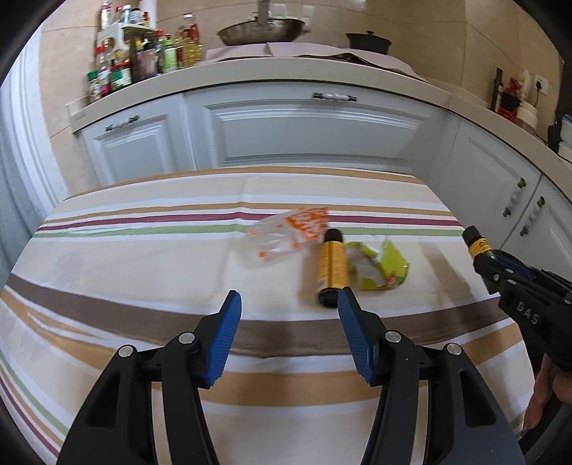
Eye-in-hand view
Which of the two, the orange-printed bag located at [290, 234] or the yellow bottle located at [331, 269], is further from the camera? The orange-printed bag.
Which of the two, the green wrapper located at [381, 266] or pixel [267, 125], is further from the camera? Pixel [267, 125].
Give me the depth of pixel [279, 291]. 16.8 cm.
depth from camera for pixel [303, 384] 11.7 cm.
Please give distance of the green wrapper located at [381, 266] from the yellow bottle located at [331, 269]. 3.6 cm.
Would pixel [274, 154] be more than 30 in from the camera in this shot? No.
